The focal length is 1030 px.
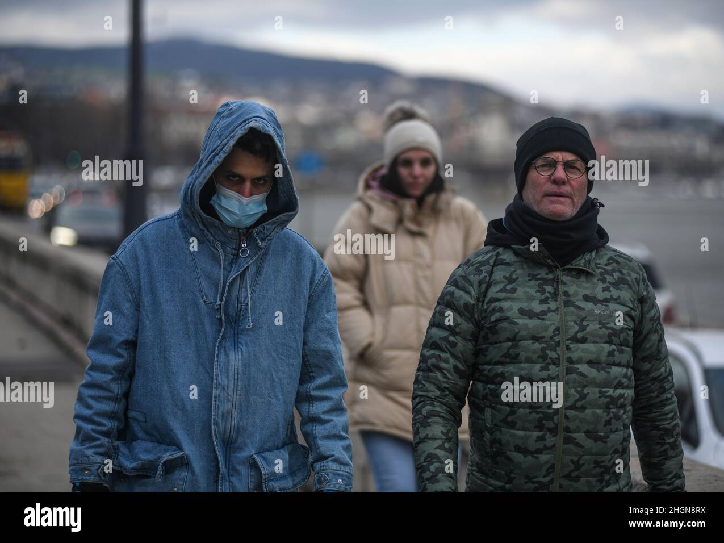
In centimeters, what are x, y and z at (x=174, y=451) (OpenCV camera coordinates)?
(-48, 46, 261)

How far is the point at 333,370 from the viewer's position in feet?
9.26

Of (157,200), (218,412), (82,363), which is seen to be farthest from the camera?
(157,200)

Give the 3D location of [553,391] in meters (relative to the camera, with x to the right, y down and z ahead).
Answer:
(0.48, 0.30, 2.60)

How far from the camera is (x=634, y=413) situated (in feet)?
9.19

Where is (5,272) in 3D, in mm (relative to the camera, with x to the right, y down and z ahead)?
(-5173, 12, 14966)

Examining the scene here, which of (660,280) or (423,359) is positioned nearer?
(423,359)

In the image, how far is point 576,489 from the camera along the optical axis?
2616 mm

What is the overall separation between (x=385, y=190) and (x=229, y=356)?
81.7 inches

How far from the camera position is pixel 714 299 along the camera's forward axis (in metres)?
36.3

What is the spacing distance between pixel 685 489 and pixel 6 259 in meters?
13.4

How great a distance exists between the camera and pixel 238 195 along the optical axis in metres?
2.77

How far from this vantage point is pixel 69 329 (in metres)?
10.5

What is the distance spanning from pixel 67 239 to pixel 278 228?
2303cm

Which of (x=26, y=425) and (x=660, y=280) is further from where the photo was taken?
(x=660, y=280)

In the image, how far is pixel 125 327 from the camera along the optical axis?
8.73 feet

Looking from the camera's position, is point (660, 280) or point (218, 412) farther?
point (660, 280)

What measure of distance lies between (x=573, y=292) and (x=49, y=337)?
349 inches

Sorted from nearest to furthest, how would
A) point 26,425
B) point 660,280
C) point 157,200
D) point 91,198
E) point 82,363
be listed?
1. point 26,425
2. point 82,363
3. point 660,280
4. point 91,198
5. point 157,200

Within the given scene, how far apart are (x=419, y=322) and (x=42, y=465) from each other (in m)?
3.01

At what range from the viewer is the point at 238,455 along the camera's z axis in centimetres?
266

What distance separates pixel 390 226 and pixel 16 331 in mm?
7794

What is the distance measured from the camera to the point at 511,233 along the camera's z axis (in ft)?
9.11
